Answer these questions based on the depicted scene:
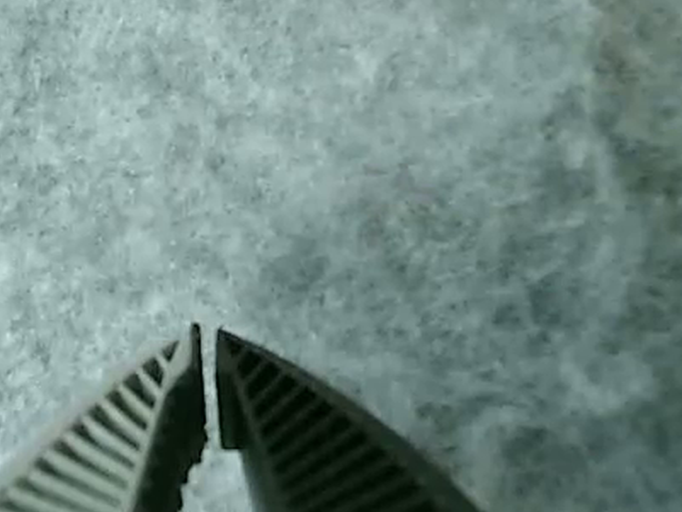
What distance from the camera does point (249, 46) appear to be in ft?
0.470

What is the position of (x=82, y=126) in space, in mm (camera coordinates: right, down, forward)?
(-52, -26, 150)

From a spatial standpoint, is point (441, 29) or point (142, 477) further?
point (441, 29)

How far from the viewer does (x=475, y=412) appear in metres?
0.135

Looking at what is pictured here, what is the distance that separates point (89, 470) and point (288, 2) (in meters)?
0.091

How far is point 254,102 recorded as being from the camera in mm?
143

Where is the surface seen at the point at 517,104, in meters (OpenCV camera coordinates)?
(0.030, -0.026, 0.134)

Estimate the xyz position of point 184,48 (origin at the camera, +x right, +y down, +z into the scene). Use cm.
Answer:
(-3.0, -4.0, 14.6)

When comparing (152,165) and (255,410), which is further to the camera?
(152,165)

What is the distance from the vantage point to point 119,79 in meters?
0.148

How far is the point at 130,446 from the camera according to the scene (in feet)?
0.318

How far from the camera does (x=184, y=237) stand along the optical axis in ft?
0.476

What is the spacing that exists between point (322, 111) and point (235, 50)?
0.021 meters

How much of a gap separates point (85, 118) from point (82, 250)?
0.027 m

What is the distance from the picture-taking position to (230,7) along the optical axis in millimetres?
144

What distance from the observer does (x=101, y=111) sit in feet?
0.489

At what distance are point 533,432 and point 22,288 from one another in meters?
0.101

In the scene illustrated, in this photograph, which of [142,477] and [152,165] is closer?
[142,477]

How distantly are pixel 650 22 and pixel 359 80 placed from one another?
4.8 centimetres

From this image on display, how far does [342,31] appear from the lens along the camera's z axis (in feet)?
0.459
